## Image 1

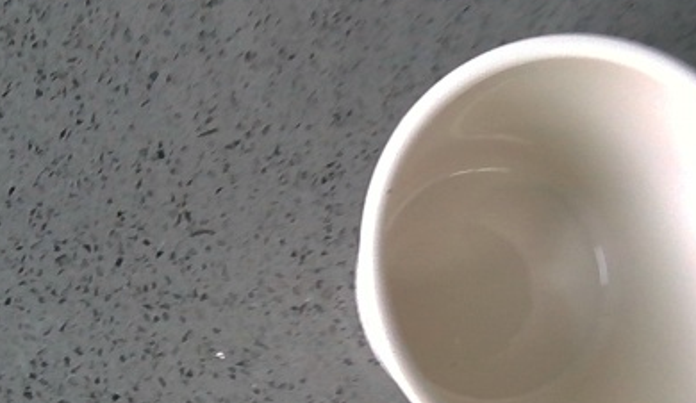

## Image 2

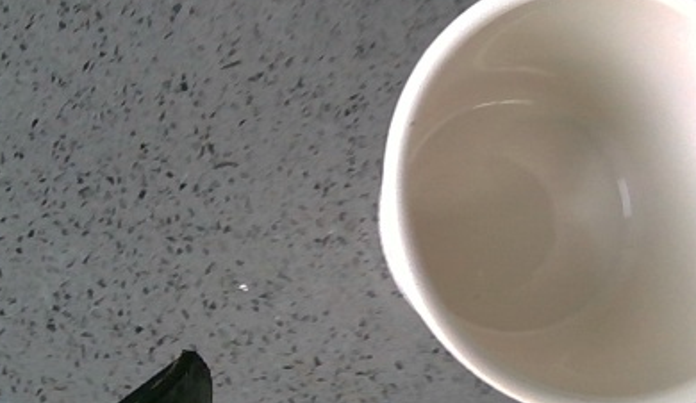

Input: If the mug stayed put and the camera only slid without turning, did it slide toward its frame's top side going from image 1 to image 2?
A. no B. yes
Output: A
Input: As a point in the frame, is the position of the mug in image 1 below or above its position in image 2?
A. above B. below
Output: B
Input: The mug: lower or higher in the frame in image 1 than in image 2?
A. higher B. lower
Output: B
